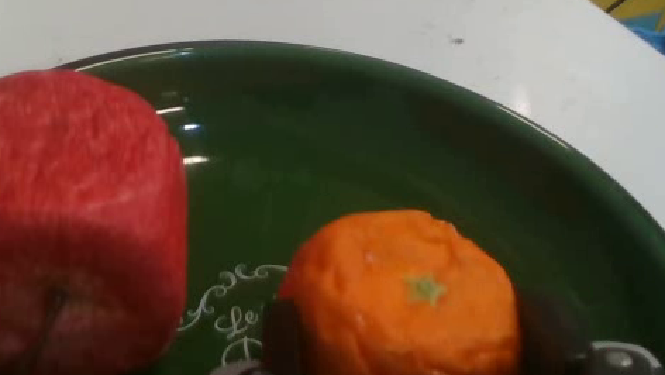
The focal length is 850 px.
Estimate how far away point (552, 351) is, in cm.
15.5
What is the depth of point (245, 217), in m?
0.268
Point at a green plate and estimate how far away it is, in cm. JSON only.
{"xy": [300, 137], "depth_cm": 28.9}
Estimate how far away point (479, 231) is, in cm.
26.8
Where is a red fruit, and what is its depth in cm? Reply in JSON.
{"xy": [44, 267], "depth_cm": 18.3}
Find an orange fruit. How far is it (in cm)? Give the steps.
Location: (407, 306)
Opposite edges: (306, 343), (519, 337)
Span in pixels = sqrt((519 - 306)**2 + (343 - 337)**2) = 213 px
Real span ~ 4.1 cm
Depth = focal length * real span / span in pixels = 850 * 4.1 / 213 = 16.4 cm
